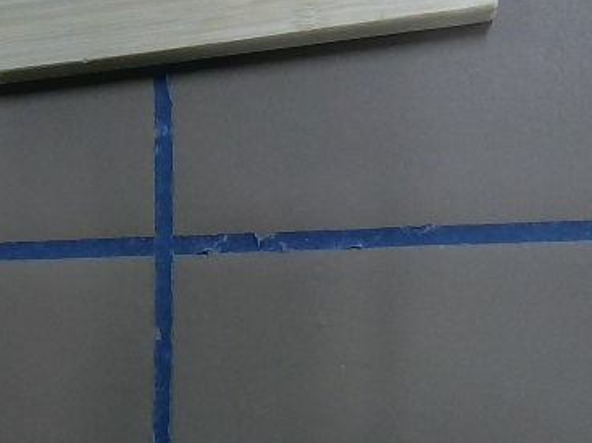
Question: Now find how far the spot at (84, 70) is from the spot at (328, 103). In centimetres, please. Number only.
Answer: 13.2

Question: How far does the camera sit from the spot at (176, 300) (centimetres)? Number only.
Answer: 38.0

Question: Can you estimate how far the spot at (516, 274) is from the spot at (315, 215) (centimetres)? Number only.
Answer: 10.2

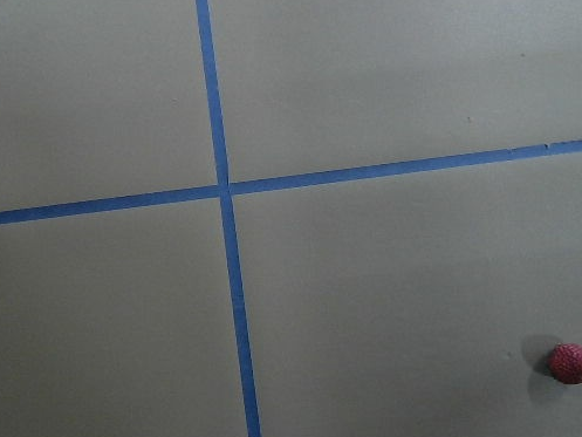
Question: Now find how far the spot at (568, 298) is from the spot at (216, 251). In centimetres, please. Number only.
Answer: 28.4

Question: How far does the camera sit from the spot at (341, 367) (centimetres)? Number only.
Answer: 42.8

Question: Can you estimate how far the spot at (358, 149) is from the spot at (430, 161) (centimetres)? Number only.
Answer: 5.9

